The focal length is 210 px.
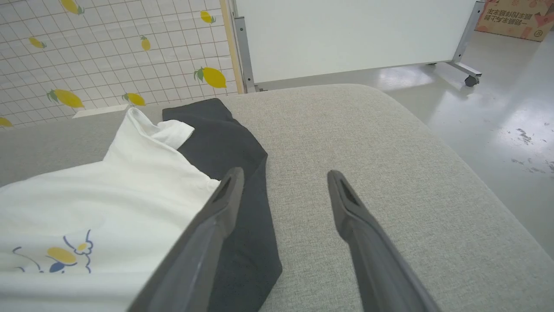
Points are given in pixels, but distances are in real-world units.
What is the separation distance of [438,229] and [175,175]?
27.0 centimetres

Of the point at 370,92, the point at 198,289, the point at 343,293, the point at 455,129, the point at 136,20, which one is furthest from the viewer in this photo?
the point at 455,129

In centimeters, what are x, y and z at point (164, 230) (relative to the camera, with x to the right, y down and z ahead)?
(-10.3, 7.0, 19.5)

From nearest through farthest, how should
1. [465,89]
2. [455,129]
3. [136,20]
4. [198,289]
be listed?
[198,289] < [136,20] < [455,129] < [465,89]

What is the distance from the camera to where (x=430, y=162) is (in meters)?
0.26

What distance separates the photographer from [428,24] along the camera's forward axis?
101.0 centimetres

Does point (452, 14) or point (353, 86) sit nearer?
point (353, 86)

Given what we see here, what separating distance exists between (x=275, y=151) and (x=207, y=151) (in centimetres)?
9.0

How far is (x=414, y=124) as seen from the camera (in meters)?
0.33

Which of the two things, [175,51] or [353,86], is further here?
[175,51]

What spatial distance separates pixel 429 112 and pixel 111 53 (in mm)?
1251

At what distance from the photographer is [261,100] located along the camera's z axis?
39.4 centimetres

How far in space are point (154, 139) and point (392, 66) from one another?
4.134 feet

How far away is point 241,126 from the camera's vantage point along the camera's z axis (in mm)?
309

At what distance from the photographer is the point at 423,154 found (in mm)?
272

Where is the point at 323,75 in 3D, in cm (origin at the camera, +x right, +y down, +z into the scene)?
(24.7, -42.3, 112.9)

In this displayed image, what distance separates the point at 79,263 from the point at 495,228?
1.233ft

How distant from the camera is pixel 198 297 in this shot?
61 millimetres

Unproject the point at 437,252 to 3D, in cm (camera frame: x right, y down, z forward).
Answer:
(13.8, 8.4, 17.8)

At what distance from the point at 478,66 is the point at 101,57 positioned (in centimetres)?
179.3

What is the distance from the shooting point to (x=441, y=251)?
0.585 ft

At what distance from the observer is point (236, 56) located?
834 millimetres

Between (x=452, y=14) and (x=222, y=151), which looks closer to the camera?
(x=222, y=151)
